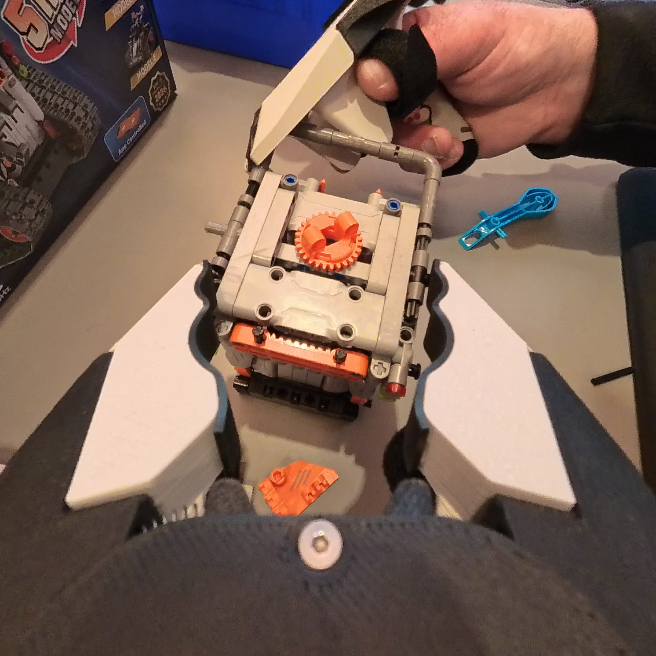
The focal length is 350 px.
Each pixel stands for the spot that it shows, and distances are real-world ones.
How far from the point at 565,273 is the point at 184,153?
324mm

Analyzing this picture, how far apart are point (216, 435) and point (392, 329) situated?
0.267 feet

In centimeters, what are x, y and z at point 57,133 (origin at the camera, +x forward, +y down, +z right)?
(21.3, -12.5, -17.2)

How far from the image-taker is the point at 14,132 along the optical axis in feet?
0.619

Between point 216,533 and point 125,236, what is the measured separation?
26.3 cm

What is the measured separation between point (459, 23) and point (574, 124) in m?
0.098

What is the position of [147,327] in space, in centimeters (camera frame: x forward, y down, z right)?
(9.5, -0.1, -4.9)

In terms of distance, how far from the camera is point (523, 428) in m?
0.072

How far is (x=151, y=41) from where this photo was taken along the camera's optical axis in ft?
0.830

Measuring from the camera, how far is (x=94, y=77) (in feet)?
0.721

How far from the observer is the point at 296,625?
0.149 ft

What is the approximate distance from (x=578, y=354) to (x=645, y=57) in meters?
0.178

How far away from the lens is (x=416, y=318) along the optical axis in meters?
0.143

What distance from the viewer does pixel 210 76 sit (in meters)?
0.320

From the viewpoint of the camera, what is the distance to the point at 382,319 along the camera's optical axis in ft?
0.443

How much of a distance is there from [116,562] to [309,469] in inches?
6.75

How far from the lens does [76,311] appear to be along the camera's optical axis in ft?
0.772

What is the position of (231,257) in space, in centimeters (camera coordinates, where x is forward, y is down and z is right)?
(14.5, -3.0, -4.0)
